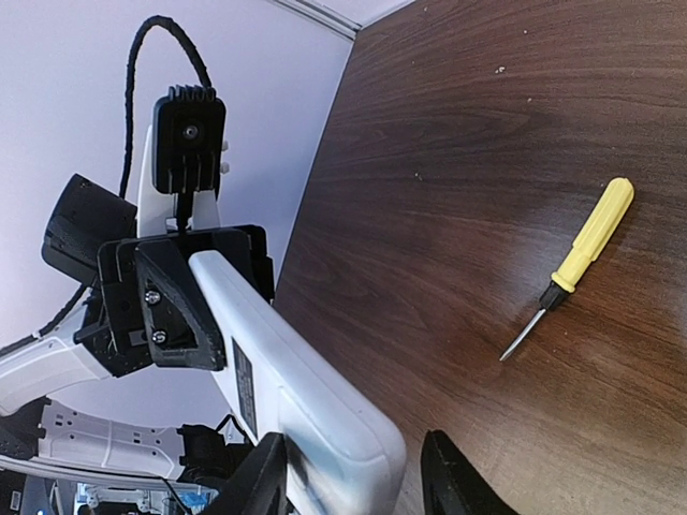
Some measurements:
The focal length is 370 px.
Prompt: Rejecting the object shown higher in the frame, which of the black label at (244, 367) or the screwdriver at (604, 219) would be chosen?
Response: the black label

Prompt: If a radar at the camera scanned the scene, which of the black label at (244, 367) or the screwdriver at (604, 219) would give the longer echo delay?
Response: the screwdriver

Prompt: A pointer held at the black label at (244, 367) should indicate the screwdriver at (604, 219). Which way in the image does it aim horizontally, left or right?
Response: right

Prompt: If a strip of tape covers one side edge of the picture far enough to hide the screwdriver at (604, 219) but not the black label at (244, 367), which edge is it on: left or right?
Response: right

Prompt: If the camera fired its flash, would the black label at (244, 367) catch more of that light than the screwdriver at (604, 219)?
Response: yes

